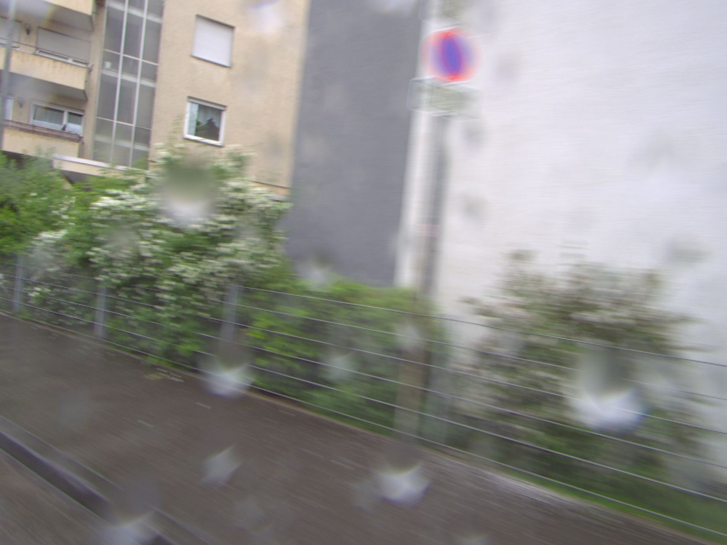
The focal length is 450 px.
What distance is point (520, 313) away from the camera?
3.78 meters

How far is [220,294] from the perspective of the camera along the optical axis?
513 cm

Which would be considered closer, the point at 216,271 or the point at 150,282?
the point at 216,271

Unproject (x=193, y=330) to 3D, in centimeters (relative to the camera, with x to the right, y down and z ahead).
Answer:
(-204, 68, 533)

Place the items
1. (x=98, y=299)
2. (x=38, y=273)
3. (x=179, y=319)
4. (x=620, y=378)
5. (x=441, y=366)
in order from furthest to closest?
(x=38, y=273) → (x=98, y=299) → (x=179, y=319) → (x=441, y=366) → (x=620, y=378)

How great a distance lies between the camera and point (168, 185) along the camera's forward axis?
5.80 m

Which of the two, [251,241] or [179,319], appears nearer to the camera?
[251,241]

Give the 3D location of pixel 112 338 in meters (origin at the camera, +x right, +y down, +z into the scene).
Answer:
(-3.74, 0.94, 6.59)

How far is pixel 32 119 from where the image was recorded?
1807 cm

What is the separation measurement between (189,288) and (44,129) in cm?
1766

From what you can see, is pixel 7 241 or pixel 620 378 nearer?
pixel 620 378

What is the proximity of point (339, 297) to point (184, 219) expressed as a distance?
105 inches

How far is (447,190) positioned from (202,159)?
12406 mm

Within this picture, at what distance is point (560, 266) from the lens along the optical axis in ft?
17.0

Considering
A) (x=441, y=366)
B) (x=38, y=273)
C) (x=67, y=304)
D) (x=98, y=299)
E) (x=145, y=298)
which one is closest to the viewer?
(x=441, y=366)

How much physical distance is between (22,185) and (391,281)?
8.06 metres

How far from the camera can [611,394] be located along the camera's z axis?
11.0 feet

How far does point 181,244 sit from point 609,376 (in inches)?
183

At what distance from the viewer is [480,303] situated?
18.3ft

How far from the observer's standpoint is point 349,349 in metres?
4.67

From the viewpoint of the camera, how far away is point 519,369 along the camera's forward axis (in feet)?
11.9

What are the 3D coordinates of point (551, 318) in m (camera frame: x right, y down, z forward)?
(1.57, 0.37, 3.76)

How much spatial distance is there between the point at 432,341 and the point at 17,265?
25.2 feet
